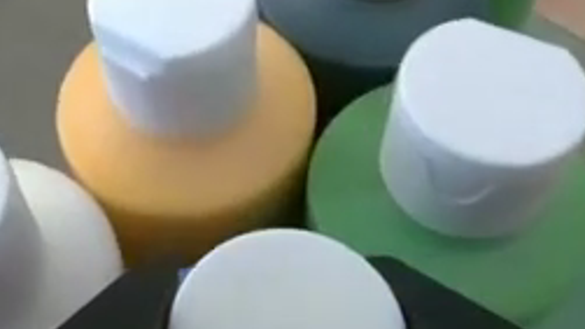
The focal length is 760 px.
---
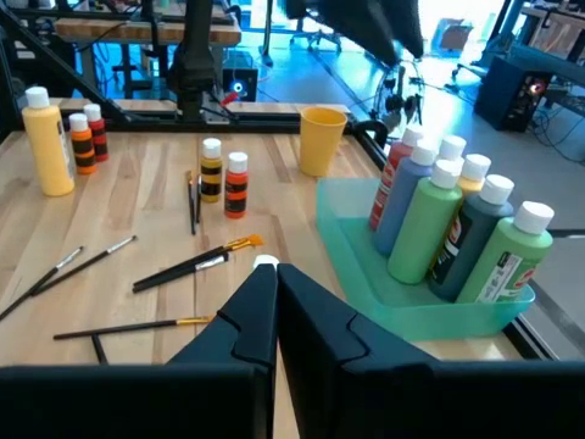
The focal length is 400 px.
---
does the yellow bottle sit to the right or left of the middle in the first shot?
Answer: Left
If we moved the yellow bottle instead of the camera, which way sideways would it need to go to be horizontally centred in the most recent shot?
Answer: Right
